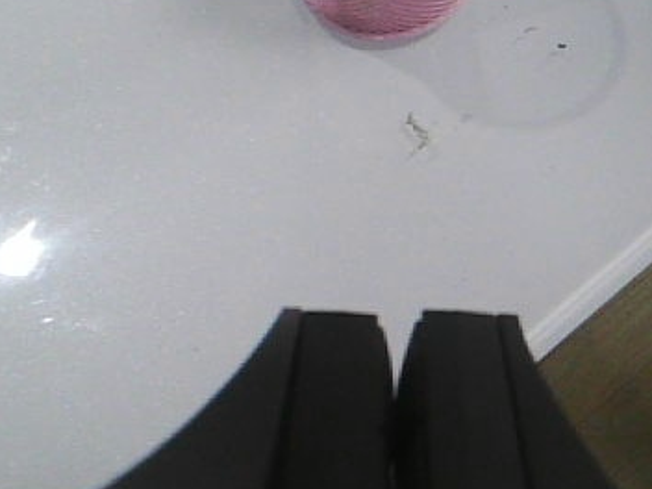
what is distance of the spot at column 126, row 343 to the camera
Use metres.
0.352
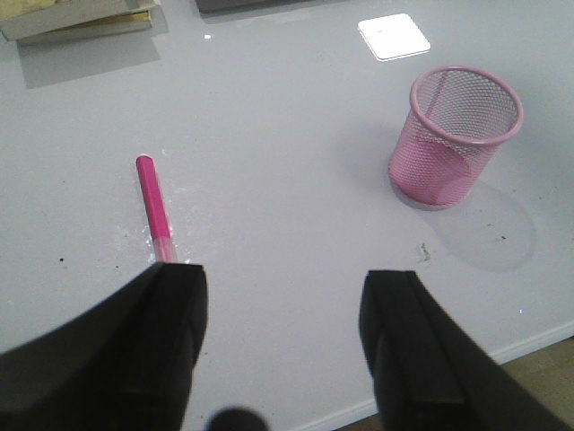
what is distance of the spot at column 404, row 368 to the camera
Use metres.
0.080
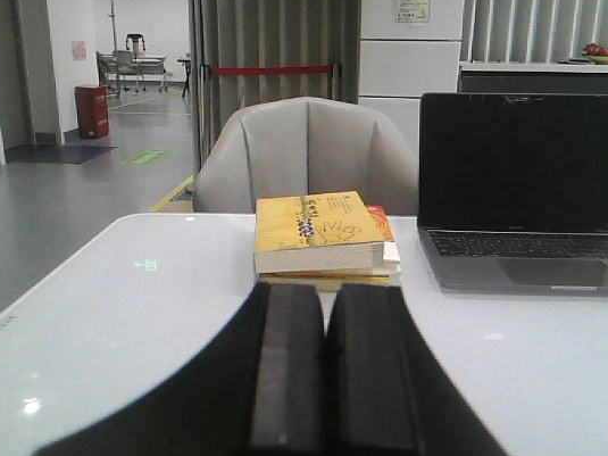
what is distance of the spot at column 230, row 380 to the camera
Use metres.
0.085
